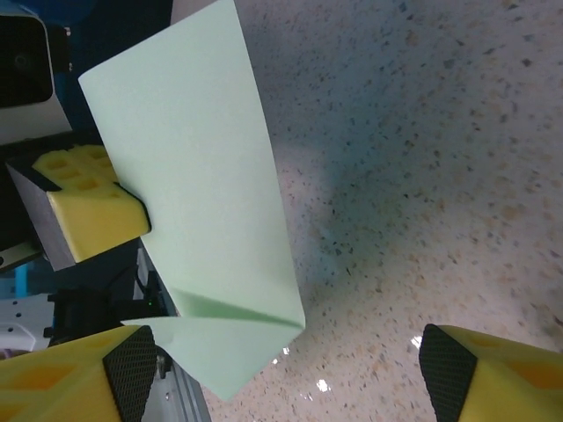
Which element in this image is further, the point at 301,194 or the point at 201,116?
the point at 301,194

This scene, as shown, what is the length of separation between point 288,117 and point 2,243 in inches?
6.88

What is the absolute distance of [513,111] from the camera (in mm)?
105

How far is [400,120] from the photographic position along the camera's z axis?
0.144 m

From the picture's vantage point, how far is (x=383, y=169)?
15.0 centimetres

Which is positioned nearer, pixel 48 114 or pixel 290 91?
pixel 48 114

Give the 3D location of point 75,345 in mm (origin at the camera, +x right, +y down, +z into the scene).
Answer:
(-46, 29, 76)

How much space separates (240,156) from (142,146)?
52 mm

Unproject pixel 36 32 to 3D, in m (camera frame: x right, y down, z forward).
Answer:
(-0.117, -0.087, 0.162)

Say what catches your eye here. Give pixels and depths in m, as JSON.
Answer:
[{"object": "paper", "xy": [203, 175], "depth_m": 0.114}]

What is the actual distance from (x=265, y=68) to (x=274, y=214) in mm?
197

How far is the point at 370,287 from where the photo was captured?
15.4 cm

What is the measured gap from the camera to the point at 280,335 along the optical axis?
0.120 metres

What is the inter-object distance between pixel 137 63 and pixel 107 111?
0.033m

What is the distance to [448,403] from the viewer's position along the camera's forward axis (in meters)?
0.079

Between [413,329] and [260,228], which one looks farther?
[413,329]

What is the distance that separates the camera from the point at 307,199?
202 millimetres

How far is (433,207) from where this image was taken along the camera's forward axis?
0.128 metres
